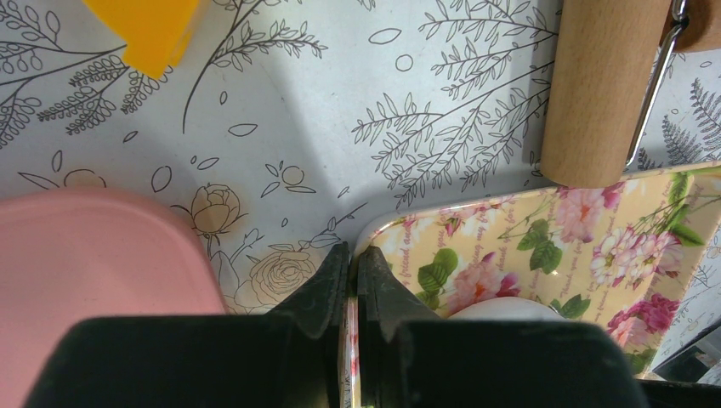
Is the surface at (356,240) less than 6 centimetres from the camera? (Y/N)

N.

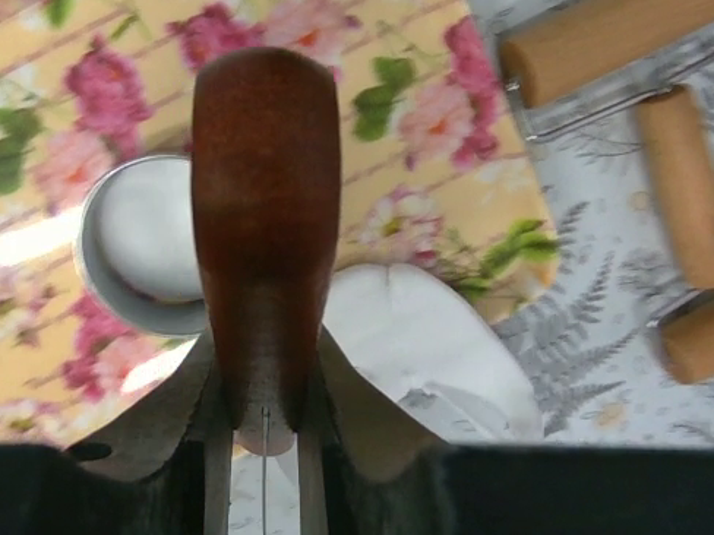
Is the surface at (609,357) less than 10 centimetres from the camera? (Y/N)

N.

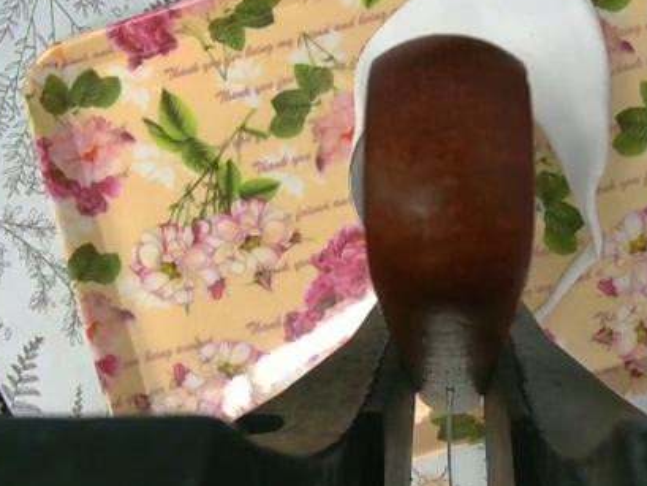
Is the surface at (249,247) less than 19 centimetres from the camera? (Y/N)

N.

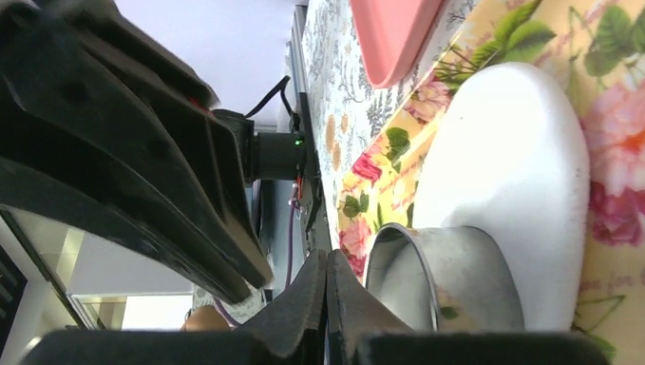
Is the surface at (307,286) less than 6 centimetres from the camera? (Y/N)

N.

